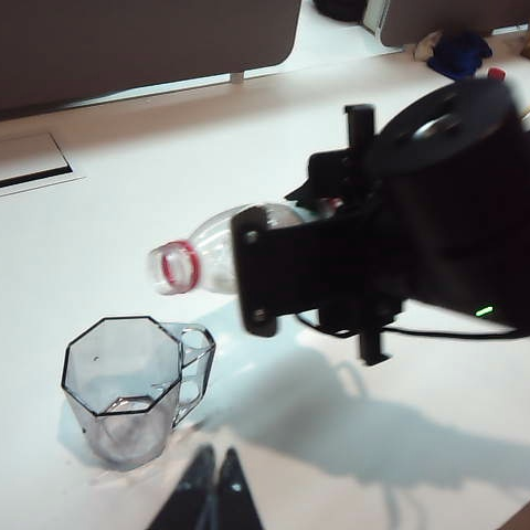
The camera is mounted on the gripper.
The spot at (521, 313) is 9.4 inches above the table.
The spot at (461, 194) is 11.3 inches above the table.
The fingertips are 12.3 inches off the table.
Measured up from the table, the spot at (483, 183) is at 11.6 inches.
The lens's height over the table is 16.1 inches.
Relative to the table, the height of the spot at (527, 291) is 9.8 inches.
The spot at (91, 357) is 2.9 inches above the table.
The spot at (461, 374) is 0.0 inches above the table.
